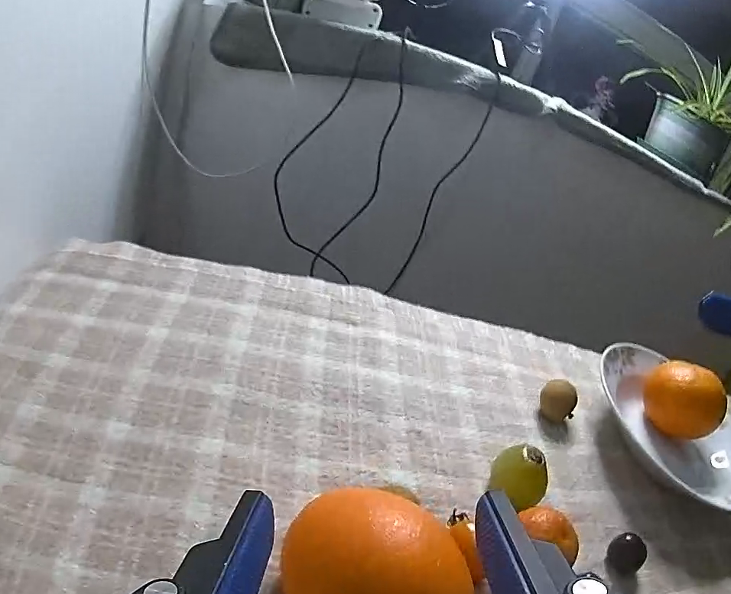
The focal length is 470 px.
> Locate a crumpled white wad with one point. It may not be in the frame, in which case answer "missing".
missing
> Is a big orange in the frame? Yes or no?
yes
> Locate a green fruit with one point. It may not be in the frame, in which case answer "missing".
(518, 469)
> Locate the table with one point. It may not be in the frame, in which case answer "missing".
(93, 407)
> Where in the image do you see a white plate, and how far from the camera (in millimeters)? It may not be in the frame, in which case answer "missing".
(709, 475), 287 millimetres
